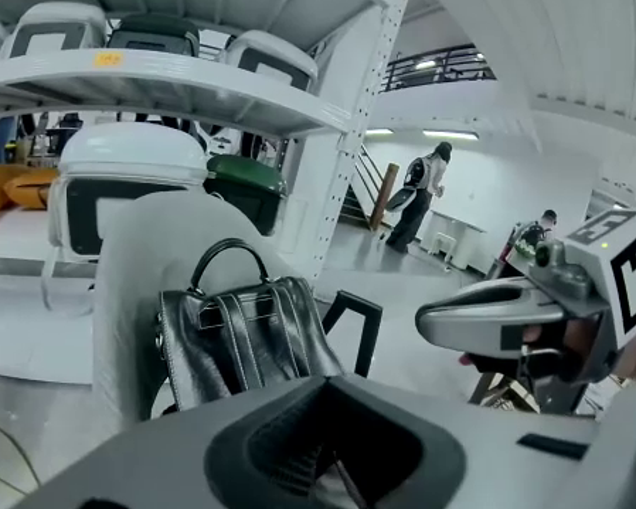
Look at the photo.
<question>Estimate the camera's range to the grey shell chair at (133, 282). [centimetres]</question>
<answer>22.0 centimeters.</answer>
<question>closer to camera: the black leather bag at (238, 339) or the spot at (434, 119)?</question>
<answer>The black leather bag at (238, 339).</answer>
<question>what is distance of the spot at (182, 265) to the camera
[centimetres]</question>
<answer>29.9 centimeters.</answer>
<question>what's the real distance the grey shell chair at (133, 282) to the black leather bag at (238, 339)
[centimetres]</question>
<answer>15.5 centimeters.</answer>
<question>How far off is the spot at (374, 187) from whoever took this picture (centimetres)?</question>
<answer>454.6 centimeters.</answer>
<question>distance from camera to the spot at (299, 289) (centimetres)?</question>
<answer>33.9 centimeters.</answer>
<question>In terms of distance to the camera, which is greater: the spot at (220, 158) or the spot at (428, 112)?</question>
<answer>The spot at (428, 112).</answer>
